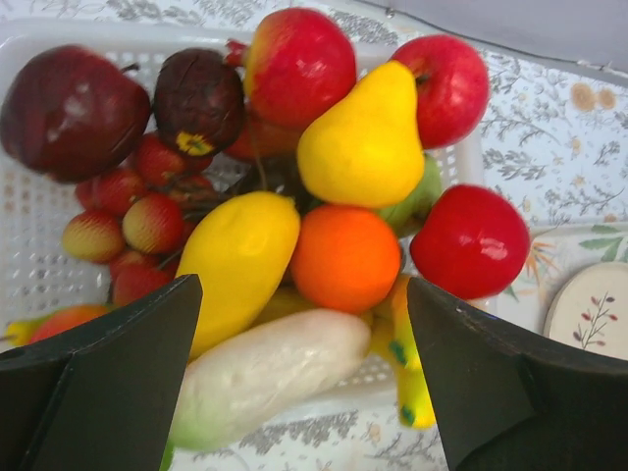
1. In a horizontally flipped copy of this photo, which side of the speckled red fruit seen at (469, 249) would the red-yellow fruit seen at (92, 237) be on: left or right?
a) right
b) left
a
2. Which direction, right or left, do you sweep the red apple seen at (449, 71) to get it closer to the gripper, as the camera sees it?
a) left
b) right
a
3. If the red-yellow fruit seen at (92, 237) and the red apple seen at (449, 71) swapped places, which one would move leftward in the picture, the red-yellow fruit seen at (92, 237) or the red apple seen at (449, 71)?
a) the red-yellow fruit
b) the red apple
b
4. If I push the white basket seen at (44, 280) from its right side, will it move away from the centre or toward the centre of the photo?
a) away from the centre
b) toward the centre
a
